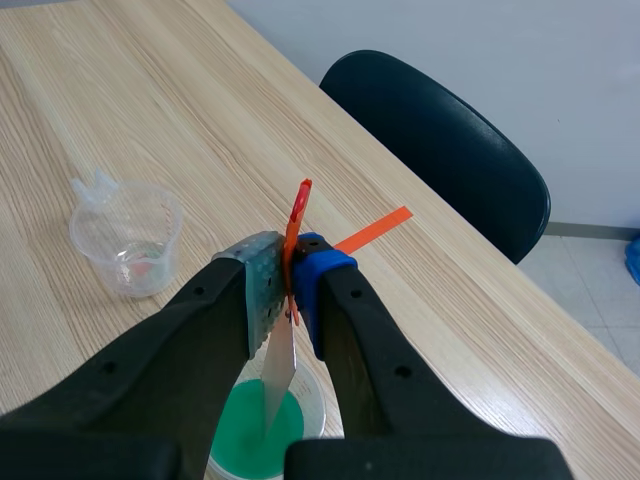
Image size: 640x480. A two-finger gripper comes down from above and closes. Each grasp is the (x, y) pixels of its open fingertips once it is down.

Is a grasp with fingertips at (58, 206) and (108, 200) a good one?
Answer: No

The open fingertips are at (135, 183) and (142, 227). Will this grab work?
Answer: Yes

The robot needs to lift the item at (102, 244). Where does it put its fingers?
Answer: [[65, 238], [117, 229]]

